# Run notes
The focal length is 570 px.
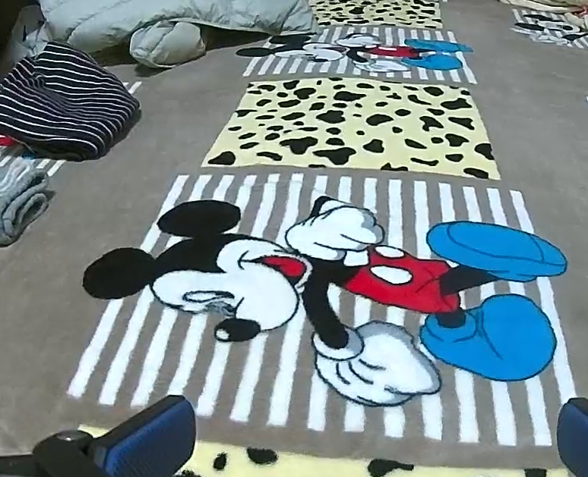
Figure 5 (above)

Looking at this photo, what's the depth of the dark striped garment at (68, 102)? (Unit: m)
0.670 m
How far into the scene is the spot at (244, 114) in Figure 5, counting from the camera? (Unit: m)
0.690 m
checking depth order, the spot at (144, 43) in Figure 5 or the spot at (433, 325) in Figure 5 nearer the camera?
the spot at (433, 325) in Figure 5
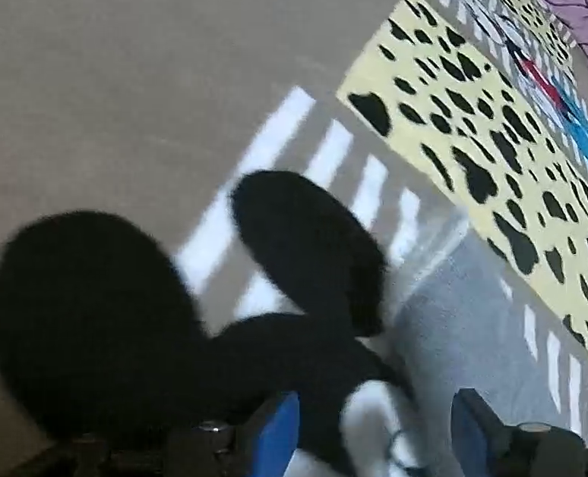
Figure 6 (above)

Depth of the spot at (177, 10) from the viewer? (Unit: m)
0.226 m
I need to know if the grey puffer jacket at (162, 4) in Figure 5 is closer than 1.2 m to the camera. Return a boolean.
true
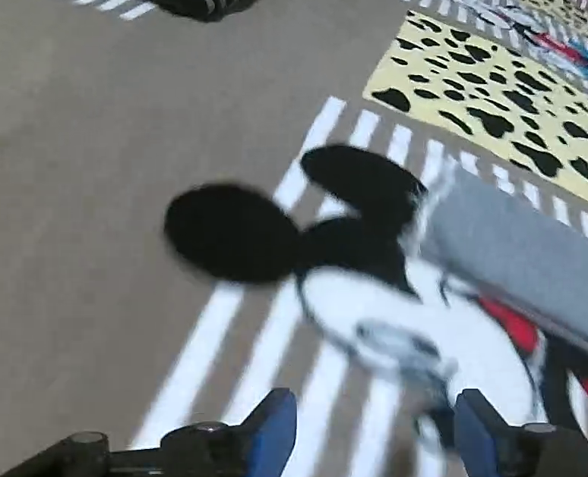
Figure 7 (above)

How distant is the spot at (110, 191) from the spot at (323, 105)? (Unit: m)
0.160 m
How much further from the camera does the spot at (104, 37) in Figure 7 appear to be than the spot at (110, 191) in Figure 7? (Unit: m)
0.103 m
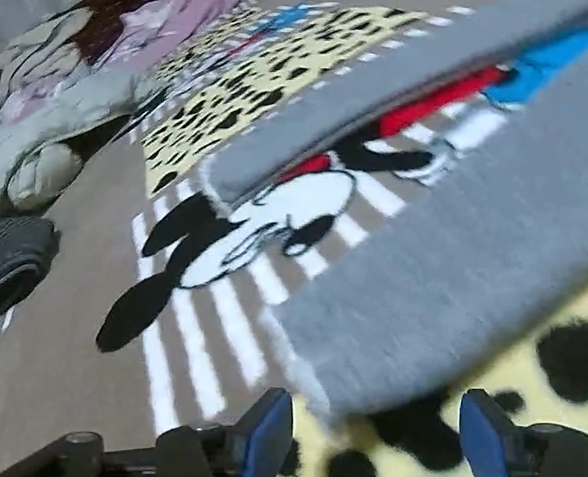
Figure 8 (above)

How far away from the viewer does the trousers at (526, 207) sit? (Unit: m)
0.189 m
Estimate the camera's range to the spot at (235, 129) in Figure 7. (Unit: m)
0.309 m
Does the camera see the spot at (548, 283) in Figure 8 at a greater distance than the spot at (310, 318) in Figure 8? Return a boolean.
false
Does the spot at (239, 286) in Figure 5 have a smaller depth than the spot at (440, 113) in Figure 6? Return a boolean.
false
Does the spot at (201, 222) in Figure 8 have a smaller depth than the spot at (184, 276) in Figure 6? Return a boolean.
false
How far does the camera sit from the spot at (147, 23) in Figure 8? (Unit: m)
1.337 m
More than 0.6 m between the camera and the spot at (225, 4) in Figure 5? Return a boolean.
true
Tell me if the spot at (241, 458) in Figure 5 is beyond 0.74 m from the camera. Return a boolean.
false
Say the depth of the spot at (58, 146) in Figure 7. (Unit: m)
0.260 m
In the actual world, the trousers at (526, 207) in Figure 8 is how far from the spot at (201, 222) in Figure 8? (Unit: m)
0.236 m
